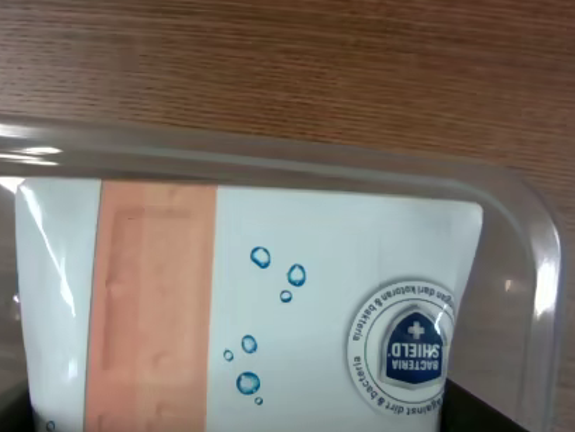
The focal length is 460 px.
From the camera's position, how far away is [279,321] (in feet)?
0.249

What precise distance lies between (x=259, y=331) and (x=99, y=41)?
16.2cm

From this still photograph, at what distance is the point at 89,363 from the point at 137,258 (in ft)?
0.062

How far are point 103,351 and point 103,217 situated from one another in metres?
0.022

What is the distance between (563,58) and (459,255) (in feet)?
0.524

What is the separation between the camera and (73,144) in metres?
0.186

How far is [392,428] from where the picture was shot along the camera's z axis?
0.078 meters

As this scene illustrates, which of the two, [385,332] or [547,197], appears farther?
[547,197]

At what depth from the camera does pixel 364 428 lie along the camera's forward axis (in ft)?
0.254

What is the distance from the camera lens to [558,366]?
0.661 ft

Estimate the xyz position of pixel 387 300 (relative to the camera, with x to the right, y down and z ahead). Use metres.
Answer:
(0.016, 0.014, 0.077)

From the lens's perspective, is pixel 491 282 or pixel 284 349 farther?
pixel 491 282

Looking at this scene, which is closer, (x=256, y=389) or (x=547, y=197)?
(x=256, y=389)

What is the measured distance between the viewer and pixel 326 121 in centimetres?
19.2

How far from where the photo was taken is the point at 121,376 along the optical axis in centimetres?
7.3

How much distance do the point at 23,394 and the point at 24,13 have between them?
175mm

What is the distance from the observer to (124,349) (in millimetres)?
73

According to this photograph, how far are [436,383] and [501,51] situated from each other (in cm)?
16.3

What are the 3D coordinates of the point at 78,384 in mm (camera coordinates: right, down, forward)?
(-35, 28, 72)

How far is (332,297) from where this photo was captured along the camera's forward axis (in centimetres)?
7.7

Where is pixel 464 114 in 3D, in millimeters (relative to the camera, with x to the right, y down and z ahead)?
(73, -42, 195)
